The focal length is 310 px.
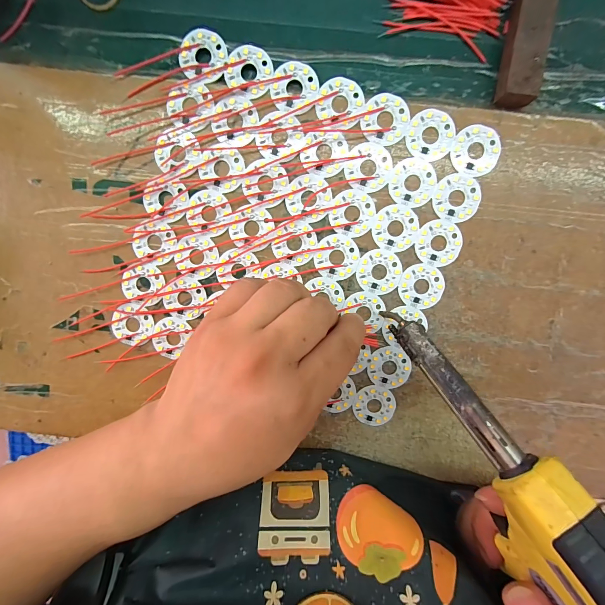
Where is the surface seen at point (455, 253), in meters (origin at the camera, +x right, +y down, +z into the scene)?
(0.103, -0.033, 0.206)

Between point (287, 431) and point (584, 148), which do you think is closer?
point (287, 431)

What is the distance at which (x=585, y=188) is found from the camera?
19.9 cm

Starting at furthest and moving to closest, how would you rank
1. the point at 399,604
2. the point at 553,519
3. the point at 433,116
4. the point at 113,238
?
the point at 113,238
the point at 433,116
the point at 399,604
the point at 553,519

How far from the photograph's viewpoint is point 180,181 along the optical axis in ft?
0.678

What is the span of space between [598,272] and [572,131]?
93 mm

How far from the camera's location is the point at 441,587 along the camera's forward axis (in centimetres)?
16.6

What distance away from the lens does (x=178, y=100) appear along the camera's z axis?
0.658ft

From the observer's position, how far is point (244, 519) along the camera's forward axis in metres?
0.187

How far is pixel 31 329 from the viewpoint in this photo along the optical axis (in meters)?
0.226

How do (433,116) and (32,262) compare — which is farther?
(32,262)

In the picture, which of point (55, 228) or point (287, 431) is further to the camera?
point (55, 228)

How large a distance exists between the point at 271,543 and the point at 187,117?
0.267 meters

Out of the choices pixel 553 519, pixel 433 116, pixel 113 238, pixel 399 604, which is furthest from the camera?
pixel 113 238

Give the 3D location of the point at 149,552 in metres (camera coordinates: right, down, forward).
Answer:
(-0.094, 0.154, 0.188)

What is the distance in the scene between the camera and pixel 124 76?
0.200 m

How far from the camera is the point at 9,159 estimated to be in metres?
0.209

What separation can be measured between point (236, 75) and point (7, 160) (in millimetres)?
166

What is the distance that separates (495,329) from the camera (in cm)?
21.4

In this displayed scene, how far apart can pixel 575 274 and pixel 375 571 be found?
225mm

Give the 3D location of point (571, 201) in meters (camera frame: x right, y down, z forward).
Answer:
(0.176, -0.066, 0.200)

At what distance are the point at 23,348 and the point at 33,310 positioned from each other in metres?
0.030

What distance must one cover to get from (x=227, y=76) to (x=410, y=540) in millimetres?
306
